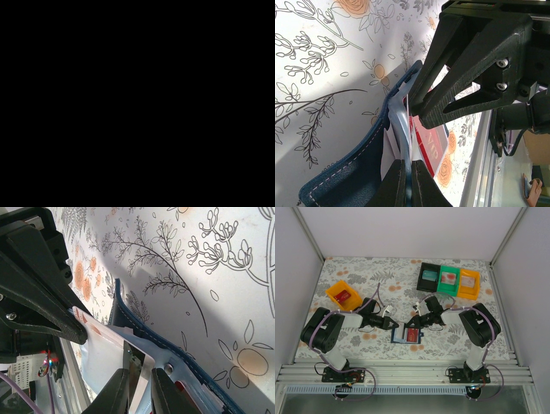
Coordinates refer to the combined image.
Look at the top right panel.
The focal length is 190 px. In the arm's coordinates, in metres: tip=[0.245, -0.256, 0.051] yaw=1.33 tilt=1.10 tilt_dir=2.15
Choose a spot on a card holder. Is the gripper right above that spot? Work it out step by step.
Card holder: at (351, 177)
Where the gripper would land: (361, 167)
Offset right in the image ≈ -0.006 m
Offset up in the image ≈ -0.005 m
Image right, in the arm's axes = (cos(yaw), sin(yaw)) = (cos(1.33), sin(1.33)) = (0.238, 0.971)
Image up, in the arm's axes = (-sin(yaw), cos(yaw)) = (-0.971, 0.238)
Move = offset right * image right + offset up * image up = -0.006 * (0.238, 0.971) + (-0.005) * (-0.971, 0.238) = (0.003, -0.007) m
Target = tip + move = (0.245, -0.256) + (0.003, -0.007) = (0.248, -0.263) m
Length of the move = sqrt(0.003^2 + (-0.007)^2) = 0.008 m
Lined up (within 0.02 m)? 0.008 < 0.02, so yes
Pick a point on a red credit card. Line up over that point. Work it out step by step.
Red credit card: at (434, 142)
Where the gripper would land: (361, 167)
Offset right in the image ≈ 0.081 m
Offset up in the image ≈ 0.020 m
Image right, in the arm's axes = (cos(yaw), sin(yaw)) = (cos(1.33), sin(1.33)) = (0.238, 0.971)
Image up, in the arm's axes = (-sin(yaw), cos(yaw)) = (-0.971, 0.238)
Move = offset right * image right + offset up * image up = 0.081 * (0.238, 0.971) + 0.020 * (-0.971, 0.238) = (0.000, 0.083) m
Target = tip + move = (0.245, -0.256) + (0.000, 0.083) = (0.245, -0.173) m
Length of the move = sqrt(0.000^2 + 0.083^2) = 0.083 m
Already lined up (within 0.02 m)? 0.083 >= 0.02, so no
